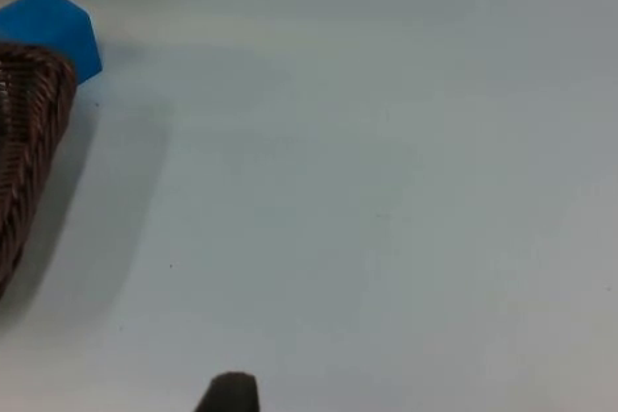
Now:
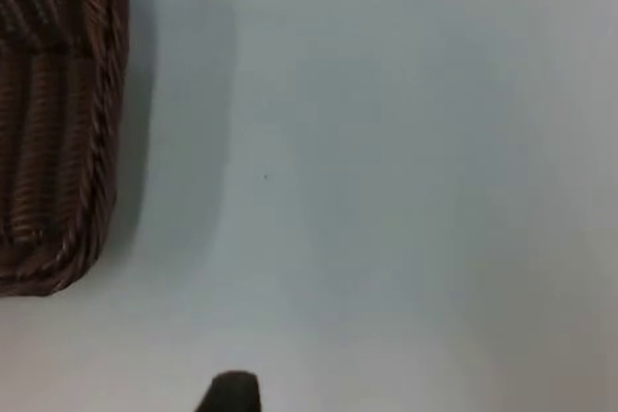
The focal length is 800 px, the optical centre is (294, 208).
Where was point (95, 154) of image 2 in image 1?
[14, 200]
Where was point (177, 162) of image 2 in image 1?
[90, 241]
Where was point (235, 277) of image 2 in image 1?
[127, 349]
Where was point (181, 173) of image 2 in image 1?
[91, 251]
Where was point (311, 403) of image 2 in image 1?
out of view
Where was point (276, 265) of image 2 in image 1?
[170, 341]
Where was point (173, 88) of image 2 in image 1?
[99, 180]
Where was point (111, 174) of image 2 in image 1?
[24, 225]
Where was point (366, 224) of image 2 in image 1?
[266, 313]
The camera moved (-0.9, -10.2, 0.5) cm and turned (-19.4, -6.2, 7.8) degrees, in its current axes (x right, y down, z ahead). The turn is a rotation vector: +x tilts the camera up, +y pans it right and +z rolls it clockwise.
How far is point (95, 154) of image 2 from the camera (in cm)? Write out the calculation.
Match in image 1: (14, 200)
Lens distortion: small
Without the rotation = (14, 200) rotated by (19.4, 6.2, -7.8) degrees = (79, -43)
Shift in y = -43 - 154 = -197 px
Pixels from centre = -43 - 208 = -251 px
Depth = (focal length × move down - pixels from centre × move ahead) / shift = (800 × (-10.2) - (-251) × 0.5) / (-197) = (-8160 - (-125.5)) / (-197) = -8034.5 / (-197) = 40.8 cm
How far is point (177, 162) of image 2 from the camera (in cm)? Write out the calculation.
Match in image 1: (90, 241)
Lens distortion: small
Without the rotation = (90, 241) rotated by (19.4, 6.2, -7.8) degrees = (162, -12)
Shift in y = -12 - 162 = -174 px
Pixels from centre = -12 - 208 = -220 px
Depth = (focal length × move down - pixels from centre × move ahead) / shift = (800 × (-10.2) - (-220) × 0.5) / (-174) = (-8160 - (-110)) / (-174) = -8050 / (-174) = 46.3 cm
